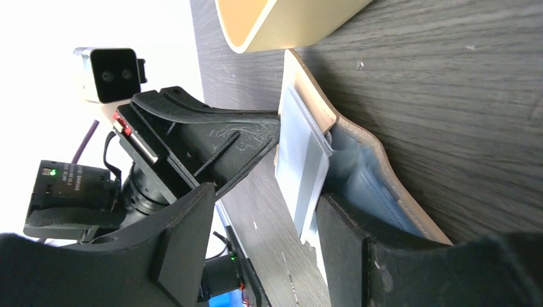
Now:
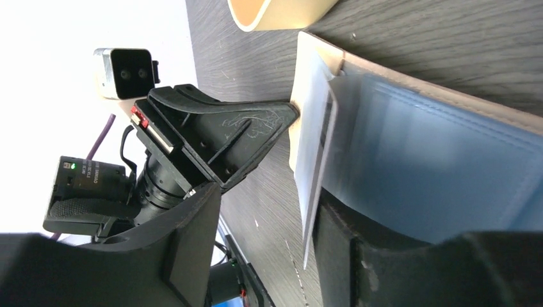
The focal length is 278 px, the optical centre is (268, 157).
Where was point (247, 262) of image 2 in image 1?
[246, 257]
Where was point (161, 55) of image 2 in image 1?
[161, 38]
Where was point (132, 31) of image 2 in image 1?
[131, 12]
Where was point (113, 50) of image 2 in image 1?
[93, 50]
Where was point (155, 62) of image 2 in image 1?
[142, 61]
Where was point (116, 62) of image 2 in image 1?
[96, 63]
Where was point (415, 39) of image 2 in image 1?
[436, 91]
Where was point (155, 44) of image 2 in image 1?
[155, 26]
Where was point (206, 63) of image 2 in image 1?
[207, 51]
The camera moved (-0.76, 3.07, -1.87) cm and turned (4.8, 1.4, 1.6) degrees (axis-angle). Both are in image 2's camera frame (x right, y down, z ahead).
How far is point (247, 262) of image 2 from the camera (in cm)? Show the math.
In image 1: (246, 257)
Lens distortion: small
Corrected for the turn = (246, 257) rotated by (-4.8, -1.4, -1.6) degrees = (241, 285)
Parallax in y = 285 - 262 = 23 px
Pixels from centre = 285 - 157 = 128 px
Depth = (focal length × move down - pixels from centre × move ahead) / parallax = (278 × 3.07 - 128 × (-1.87)) / 23 = (853.46 - (-239.36)) / 23 = 1092.82 / 23 = 47.5 cm
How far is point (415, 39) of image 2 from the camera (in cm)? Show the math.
In image 1: (436, 91)
Lens distortion: small
Corrected for the turn = (436, 91) rotated by (-4.8, -1.4, -1.6) degrees = (423, 112)
Parallax in y = 112 - 39 = 73 px
Pixels from centre = 112 - 157 = -45 px
Depth = (focal length × move down - pixels from centre × move ahead) / parallax = (278 × 3.07 - (-45) × (-1.87)) / 73 = (853.46 - 84.15) / 73 = 769.31 / 73 = 10.5 cm
